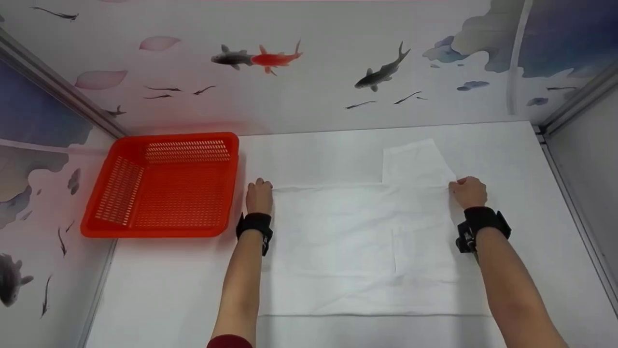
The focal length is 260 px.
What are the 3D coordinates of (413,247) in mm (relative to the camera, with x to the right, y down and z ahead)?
(247, 168, 581)

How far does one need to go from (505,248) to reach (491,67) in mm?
386

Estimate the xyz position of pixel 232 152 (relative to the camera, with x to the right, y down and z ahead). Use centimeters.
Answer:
(-17.8, -5.2, 63.9)

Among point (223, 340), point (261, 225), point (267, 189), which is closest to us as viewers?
point (223, 340)

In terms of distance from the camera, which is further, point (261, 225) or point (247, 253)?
point (261, 225)

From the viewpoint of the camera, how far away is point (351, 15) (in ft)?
1.687

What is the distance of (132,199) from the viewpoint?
2.316 feet

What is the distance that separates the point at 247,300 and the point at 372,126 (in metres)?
0.515

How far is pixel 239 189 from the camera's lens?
693 mm

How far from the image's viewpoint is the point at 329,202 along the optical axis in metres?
0.653

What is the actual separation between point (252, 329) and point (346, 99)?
20.77 inches

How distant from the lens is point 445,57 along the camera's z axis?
20.71 inches

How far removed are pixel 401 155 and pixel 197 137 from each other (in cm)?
54.0

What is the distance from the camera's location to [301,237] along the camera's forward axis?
625mm

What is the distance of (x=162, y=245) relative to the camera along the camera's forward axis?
2.176 feet

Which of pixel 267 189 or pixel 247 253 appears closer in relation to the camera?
pixel 247 253

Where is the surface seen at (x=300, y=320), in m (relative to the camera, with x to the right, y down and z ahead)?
(-0.009, 0.315, 0.552)

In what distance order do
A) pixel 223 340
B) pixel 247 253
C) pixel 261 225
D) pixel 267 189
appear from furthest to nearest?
pixel 267 189 > pixel 261 225 > pixel 247 253 > pixel 223 340

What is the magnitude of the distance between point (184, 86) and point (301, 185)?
375mm

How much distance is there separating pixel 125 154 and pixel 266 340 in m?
0.587

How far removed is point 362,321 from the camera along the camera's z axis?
21.05 inches

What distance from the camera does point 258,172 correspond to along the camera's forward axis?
2.343 ft
